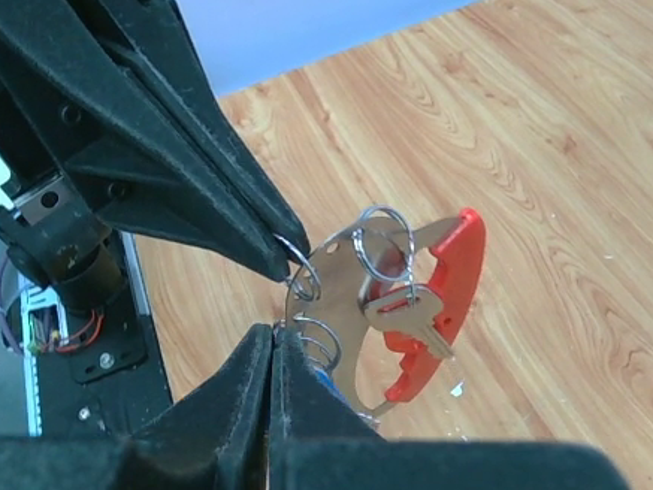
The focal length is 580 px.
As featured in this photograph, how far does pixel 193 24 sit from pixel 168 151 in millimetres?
655

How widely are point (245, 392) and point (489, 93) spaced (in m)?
0.658

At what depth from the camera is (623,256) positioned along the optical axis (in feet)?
1.747

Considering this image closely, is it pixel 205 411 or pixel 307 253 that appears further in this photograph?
pixel 307 253

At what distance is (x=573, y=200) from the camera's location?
0.578 m

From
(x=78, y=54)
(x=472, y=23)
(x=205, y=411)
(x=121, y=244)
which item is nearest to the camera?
(x=205, y=411)

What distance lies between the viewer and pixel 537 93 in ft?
2.228

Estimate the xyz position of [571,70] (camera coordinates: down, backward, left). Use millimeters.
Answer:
(-202, -694, -285)

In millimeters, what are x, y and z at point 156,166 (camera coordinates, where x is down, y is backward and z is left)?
(-22, -162, 48)

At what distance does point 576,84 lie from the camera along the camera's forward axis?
0.679 meters

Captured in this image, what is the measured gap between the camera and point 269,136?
0.695 meters

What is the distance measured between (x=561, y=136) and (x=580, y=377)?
27.9 centimetres

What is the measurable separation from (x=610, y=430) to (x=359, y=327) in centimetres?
34.8

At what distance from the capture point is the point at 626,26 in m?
0.730

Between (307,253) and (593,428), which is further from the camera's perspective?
(593,428)

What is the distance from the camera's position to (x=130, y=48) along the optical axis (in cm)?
15.1

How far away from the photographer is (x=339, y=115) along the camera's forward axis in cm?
70.0

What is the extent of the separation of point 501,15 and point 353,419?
0.797m

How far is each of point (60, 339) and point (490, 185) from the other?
45.5 cm

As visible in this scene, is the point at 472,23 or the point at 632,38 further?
the point at 472,23

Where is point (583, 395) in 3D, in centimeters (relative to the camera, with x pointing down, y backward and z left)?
(11.8, -45.9, -20.1)

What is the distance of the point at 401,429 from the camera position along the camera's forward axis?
0.461 metres

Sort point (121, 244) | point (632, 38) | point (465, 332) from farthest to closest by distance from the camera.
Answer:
point (632, 38)
point (121, 244)
point (465, 332)
